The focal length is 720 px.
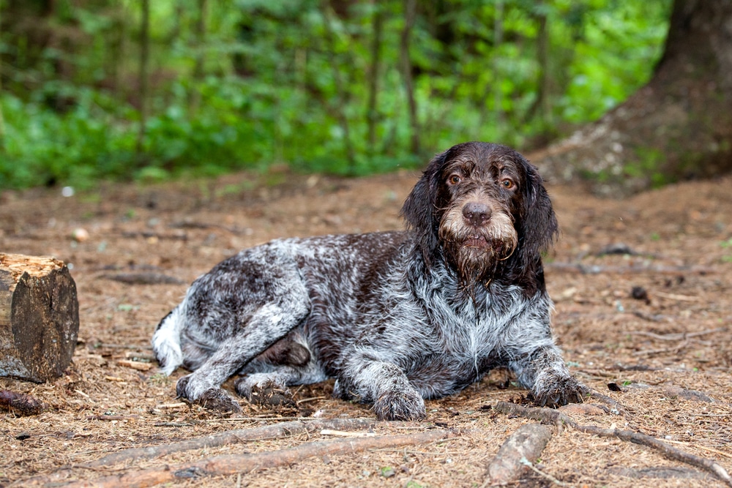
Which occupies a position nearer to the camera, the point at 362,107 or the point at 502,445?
the point at 502,445

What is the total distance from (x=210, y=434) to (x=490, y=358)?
2.02 metres

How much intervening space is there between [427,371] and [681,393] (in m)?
1.60

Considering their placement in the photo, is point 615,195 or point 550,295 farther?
point 615,195

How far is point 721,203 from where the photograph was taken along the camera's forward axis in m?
9.77

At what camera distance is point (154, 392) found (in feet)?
15.5

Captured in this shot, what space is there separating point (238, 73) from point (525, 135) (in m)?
10.8

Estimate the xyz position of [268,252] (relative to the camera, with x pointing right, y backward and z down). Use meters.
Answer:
(-0.76, -5.56, 0.07)

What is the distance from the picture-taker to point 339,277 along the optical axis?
5.37m

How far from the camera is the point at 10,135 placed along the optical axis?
17.2m

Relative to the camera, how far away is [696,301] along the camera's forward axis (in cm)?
664

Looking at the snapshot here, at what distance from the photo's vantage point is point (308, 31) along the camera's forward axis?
43.5ft

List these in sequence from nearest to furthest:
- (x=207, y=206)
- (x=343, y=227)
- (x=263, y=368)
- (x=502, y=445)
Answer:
(x=502, y=445) → (x=263, y=368) → (x=343, y=227) → (x=207, y=206)

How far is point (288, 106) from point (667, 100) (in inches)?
313

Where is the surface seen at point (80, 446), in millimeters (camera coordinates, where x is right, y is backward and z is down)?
(-1436, -3598, 1019)

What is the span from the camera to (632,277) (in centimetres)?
750

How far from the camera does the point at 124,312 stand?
21.4 feet

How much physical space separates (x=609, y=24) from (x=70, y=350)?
14568 mm

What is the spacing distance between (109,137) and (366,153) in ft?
22.8

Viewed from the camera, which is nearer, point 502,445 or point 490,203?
point 502,445

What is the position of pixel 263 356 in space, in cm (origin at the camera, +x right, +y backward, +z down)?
(-75, -522, 82)

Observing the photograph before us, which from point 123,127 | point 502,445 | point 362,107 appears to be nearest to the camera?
point 502,445

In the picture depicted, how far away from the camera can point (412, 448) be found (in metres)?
3.55
